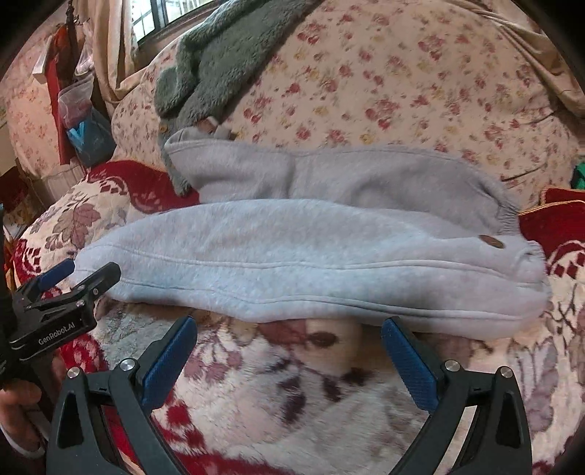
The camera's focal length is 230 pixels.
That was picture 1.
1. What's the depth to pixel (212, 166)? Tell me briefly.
Maybe 349 millimeters.
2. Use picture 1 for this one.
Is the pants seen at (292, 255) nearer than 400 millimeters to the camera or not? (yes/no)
yes
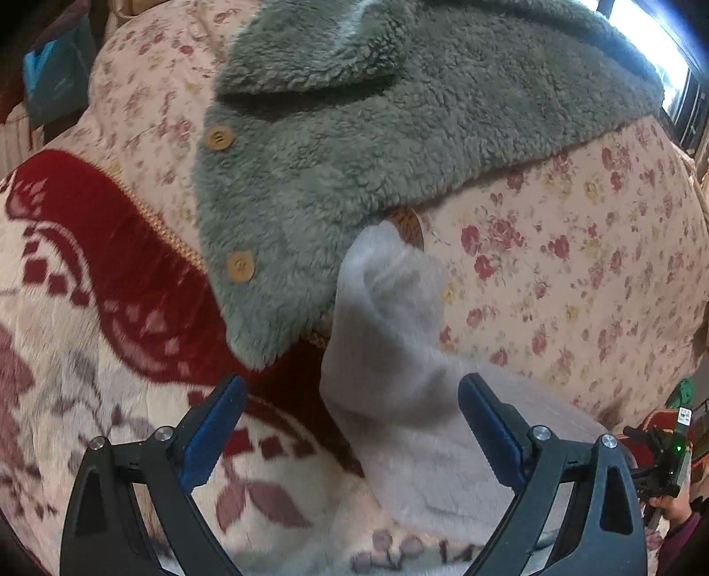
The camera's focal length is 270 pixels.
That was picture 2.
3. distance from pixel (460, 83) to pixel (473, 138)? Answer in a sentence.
They're about 53 millimeters apart.
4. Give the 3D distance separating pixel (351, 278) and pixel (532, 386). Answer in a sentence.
It comes to 264 millimeters.
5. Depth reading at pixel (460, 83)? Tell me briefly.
About 157 millimeters from the camera.
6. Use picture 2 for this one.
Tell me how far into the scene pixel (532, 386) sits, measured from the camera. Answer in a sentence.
That's 255 millimeters.
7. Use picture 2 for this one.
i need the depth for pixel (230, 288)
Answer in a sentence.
Its depth is about 223 millimeters.
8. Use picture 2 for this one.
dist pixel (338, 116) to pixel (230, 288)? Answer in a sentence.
I get 168 millimeters.
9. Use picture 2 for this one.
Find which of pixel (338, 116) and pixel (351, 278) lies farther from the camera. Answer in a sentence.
Pixel (338, 116), it's more distant.
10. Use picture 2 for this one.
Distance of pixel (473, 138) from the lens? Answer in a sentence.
I'd say 170 millimeters.
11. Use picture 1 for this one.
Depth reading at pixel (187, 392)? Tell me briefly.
Around 158 millimeters.
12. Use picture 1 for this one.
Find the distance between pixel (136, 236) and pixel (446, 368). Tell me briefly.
~346 millimeters
